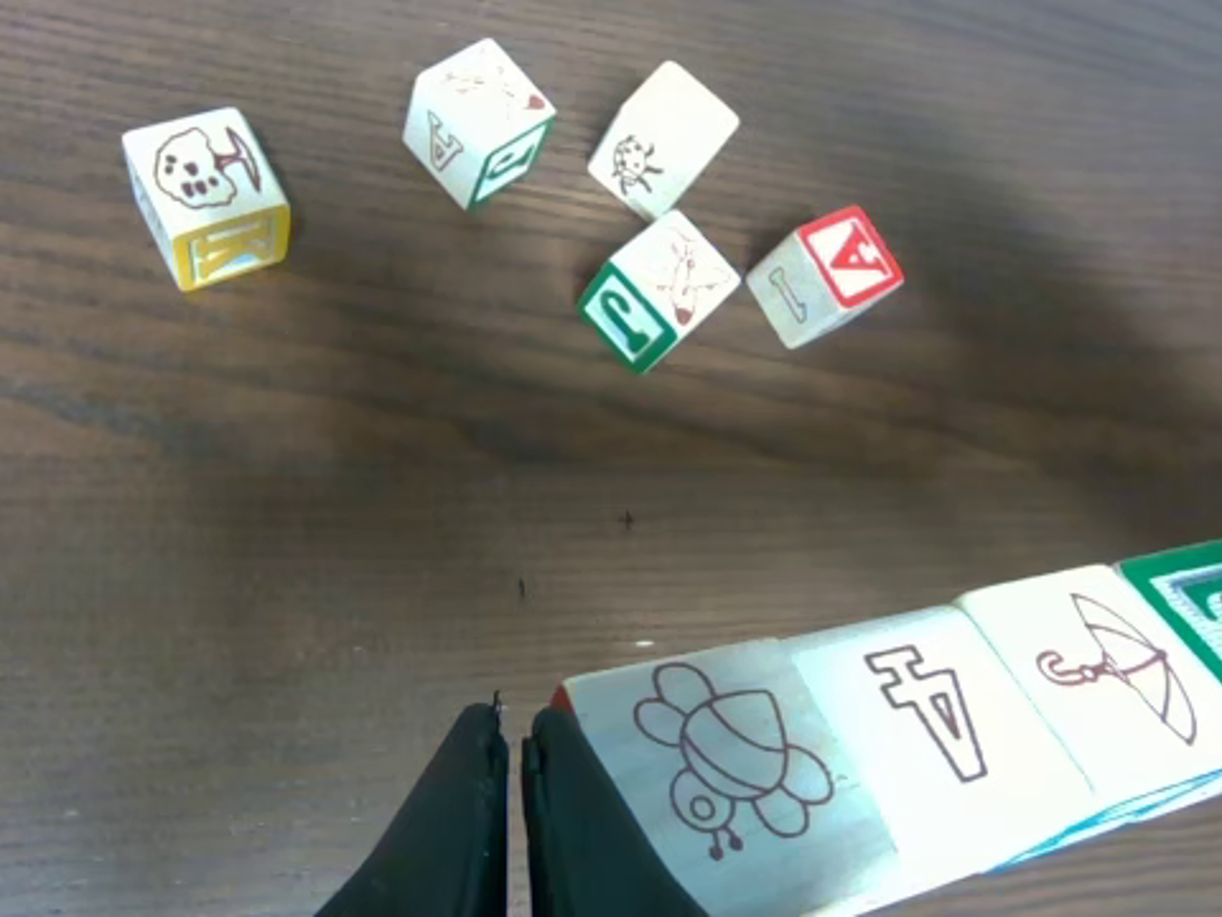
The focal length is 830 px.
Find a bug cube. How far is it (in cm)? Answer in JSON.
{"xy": [675, 123], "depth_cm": 24.8}
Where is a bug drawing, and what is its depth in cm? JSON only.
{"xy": [754, 773], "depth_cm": 9.2}
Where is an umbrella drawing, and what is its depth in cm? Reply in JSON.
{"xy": [1134, 661], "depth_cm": 11.2}
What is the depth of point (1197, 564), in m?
0.127
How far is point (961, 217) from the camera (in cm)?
31.9
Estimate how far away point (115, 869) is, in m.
0.180
